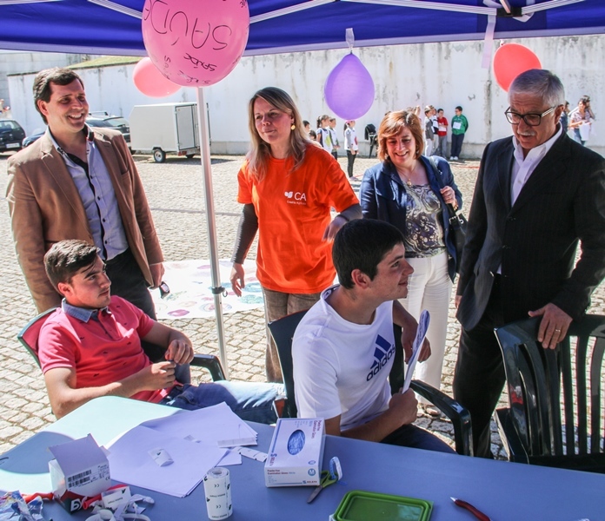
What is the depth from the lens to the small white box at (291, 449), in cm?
164.4
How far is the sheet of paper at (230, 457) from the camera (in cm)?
179.1
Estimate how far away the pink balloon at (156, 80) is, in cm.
407.4
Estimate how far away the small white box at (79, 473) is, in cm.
160.3
